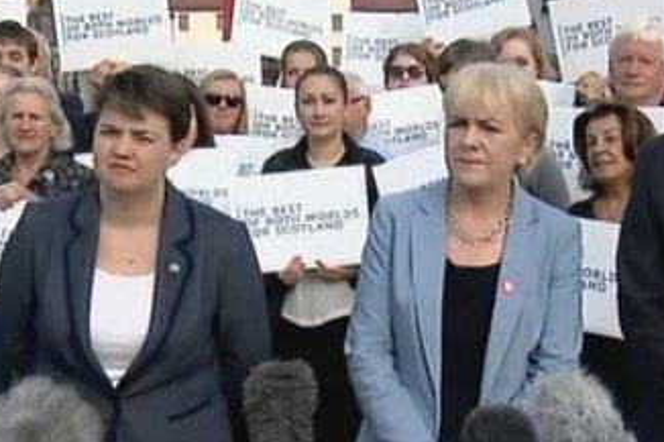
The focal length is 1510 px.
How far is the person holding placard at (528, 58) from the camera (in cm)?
787.9
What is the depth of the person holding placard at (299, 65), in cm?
821.9
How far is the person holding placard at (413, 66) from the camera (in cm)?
831.2
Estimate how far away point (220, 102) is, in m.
7.758
